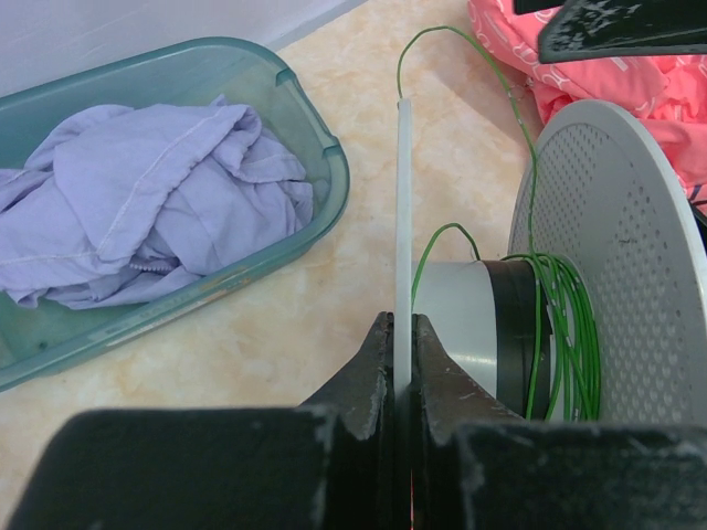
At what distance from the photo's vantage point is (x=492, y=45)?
0.517 m

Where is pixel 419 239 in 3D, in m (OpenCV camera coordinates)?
(0.068, -0.027, 0.485)

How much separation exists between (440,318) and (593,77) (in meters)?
0.409

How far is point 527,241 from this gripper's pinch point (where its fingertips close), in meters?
0.091

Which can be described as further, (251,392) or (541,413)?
(251,392)

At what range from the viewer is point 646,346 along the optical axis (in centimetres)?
11.4

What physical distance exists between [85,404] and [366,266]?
0.268 m

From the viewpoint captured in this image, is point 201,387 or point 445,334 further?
point 201,387

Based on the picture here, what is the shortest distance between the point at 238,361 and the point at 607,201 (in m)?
0.363

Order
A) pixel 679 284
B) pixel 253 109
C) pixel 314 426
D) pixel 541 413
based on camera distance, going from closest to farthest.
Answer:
1. pixel 314 426
2. pixel 679 284
3. pixel 541 413
4. pixel 253 109

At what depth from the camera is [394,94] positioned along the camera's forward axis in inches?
22.13

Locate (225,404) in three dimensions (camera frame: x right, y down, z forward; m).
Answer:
(-0.108, 0.119, 0.420)

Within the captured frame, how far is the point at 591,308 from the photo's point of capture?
14.6cm

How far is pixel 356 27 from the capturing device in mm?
607

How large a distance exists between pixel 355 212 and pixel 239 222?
0.122 meters

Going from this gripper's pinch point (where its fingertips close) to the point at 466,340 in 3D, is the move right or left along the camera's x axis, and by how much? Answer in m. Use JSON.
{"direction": "right", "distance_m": 0.020}

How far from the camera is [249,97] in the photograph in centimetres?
50.0

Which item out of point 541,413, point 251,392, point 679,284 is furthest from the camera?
point 251,392

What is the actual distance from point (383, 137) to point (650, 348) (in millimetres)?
457

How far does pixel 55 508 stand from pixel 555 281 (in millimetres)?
154

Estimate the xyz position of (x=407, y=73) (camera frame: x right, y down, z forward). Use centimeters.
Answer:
(6.6, -23.3, 57.5)

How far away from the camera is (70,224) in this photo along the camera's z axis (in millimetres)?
398

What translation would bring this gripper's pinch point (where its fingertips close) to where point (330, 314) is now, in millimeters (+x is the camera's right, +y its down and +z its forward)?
(-36, 27, 305)

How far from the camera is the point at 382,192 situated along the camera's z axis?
507 mm

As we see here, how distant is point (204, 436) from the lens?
0.034 metres

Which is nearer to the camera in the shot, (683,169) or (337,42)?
(683,169)

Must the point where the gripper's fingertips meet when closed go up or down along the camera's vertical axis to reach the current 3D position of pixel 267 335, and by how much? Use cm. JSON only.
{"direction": "down", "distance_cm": 4.5}
